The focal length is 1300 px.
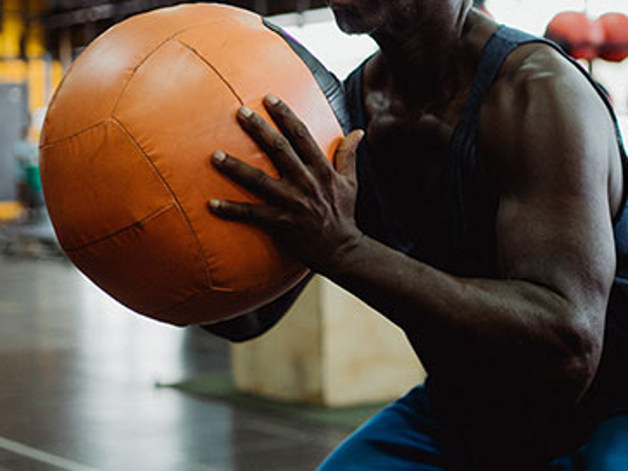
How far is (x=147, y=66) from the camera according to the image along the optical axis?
1.48 meters

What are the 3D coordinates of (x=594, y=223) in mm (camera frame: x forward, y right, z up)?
(1357, 297, 13)

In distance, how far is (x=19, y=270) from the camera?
11.6 meters

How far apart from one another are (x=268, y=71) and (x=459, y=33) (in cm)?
27

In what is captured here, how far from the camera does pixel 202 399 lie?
5.47 meters

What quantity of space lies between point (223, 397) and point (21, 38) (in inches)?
577

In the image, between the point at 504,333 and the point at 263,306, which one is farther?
the point at 263,306

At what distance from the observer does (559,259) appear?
4.39ft

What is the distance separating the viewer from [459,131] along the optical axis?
150 cm

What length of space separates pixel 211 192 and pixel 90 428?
3693 millimetres

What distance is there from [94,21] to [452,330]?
1826 cm

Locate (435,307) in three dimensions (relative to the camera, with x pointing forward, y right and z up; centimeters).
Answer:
(131, 12, -7)

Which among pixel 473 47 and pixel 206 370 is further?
pixel 206 370

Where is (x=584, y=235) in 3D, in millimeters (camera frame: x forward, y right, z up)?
(1347, 284, 0)

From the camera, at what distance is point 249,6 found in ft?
55.5

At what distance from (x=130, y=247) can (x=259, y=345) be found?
405 centimetres

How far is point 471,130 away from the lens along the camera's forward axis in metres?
1.48

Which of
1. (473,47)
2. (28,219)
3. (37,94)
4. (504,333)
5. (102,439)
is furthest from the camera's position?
(37,94)

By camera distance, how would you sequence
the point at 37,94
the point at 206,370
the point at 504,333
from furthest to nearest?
1. the point at 37,94
2. the point at 206,370
3. the point at 504,333

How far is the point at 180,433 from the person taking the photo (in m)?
4.80

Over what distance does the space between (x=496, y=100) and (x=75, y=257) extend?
1.71 ft

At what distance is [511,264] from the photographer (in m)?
1.36

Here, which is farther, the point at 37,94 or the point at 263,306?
the point at 37,94
